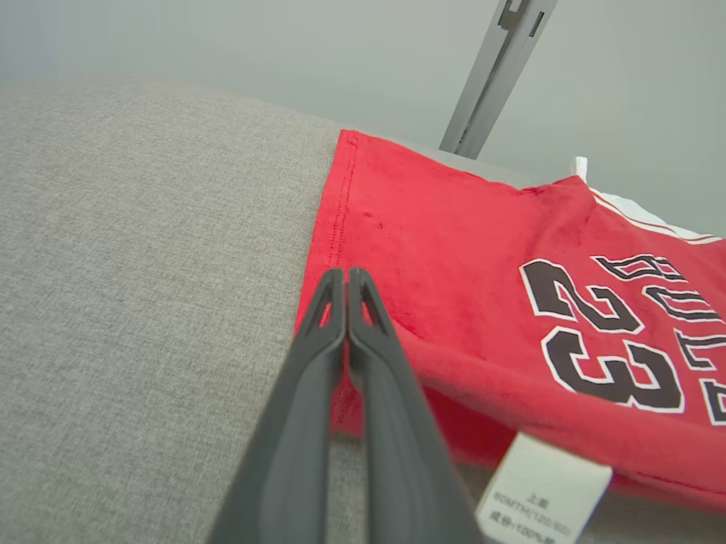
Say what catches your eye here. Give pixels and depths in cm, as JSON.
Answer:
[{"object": "red hem", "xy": [336, 217], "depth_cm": 23.4}]

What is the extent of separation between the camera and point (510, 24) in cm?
54.2

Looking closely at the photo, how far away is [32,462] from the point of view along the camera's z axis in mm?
116

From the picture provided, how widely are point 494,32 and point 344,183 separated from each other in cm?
46.5

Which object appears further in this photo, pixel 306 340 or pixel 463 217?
pixel 463 217

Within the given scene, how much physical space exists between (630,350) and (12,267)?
32.9 centimetres

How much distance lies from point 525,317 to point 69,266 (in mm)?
244

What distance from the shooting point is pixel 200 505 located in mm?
124

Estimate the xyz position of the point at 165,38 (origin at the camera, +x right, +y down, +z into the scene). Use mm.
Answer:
(-329, -393, 569)

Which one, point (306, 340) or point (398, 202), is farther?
point (398, 202)

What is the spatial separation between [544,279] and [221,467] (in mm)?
213

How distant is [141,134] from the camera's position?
263 millimetres

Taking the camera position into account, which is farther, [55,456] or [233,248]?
[233,248]

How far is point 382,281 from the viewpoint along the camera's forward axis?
0.683ft

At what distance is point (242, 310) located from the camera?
0.177 m

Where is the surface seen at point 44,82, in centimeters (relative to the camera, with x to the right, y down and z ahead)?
(-29.0, -17.4, 29.8)

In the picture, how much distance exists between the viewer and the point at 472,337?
0.642 feet

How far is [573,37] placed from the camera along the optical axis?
1.796 ft
